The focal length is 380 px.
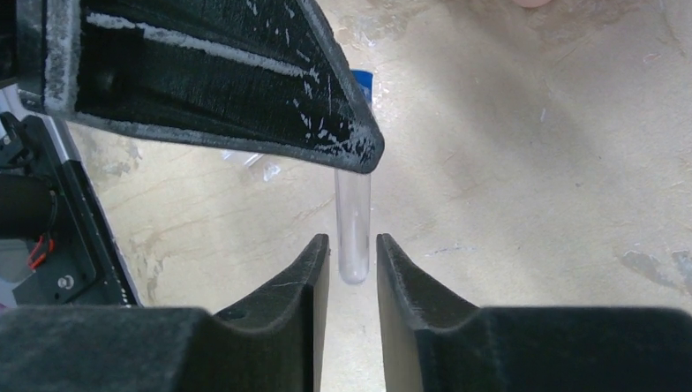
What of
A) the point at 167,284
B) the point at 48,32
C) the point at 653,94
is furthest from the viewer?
the point at 167,284

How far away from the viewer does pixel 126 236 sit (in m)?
0.376

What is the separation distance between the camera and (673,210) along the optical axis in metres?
0.233

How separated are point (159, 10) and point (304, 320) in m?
0.077

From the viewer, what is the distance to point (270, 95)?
4.02 inches

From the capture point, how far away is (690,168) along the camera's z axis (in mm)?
231

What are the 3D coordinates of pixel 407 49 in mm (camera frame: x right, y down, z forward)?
(48, -114, 297)

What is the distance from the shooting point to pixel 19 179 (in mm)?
371

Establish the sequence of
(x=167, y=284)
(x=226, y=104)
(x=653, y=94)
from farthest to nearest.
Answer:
(x=167, y=284) > (x=653, y=94) > (x=226, y=104)

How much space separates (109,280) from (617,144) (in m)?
0.441

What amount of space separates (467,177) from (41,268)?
423 millimetres

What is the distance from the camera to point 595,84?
0.252 m

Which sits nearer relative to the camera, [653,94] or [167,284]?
[653,94]

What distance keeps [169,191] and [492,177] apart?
0.934 ft

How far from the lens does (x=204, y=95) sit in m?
0.098

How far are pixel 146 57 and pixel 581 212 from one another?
26.1 cm

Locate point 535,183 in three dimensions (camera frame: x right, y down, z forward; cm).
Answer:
(13.1, -0.9, 26.0)

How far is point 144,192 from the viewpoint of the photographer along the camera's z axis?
37.2 centimetres

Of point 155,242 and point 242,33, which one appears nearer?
point 242,33

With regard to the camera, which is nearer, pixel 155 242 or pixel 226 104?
pixel 226 104

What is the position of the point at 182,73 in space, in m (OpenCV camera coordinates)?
(-0.040, -0.030, 0.095)

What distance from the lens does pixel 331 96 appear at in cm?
10.6

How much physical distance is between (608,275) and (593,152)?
8.1cm
